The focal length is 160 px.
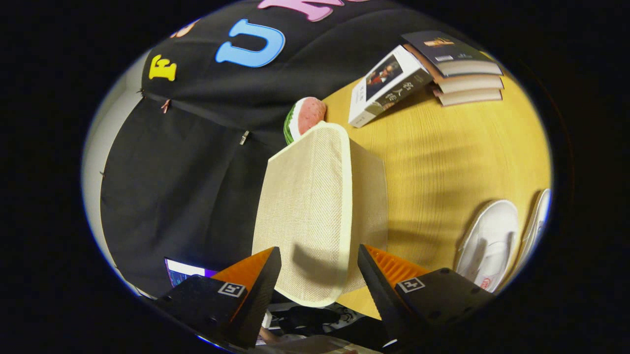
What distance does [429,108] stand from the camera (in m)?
0.242

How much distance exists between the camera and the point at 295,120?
1.633 ft

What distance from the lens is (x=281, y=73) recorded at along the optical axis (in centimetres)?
55.2

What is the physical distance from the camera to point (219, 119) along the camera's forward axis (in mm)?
836

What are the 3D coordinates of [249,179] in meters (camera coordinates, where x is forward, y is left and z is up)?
(0.973, 0.452, 0.026)

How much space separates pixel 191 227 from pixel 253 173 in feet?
1.940

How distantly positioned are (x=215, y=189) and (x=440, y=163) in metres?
1.056

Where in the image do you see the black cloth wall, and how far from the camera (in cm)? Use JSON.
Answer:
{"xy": [187, 187], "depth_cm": 73.9}

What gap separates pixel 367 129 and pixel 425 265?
14.34 inches

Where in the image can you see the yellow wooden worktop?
(457, 162)

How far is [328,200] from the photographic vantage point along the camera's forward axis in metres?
0.170

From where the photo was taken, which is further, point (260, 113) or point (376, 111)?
point (260, 113)

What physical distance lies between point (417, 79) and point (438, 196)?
235mm

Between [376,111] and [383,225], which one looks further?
[376,111]

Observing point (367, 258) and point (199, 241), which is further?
point (199, 241)

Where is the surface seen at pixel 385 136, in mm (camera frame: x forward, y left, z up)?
(324, -147, 118)

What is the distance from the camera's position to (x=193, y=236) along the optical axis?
71.7cm

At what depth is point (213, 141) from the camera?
2.795 feet

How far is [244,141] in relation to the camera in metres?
0.974
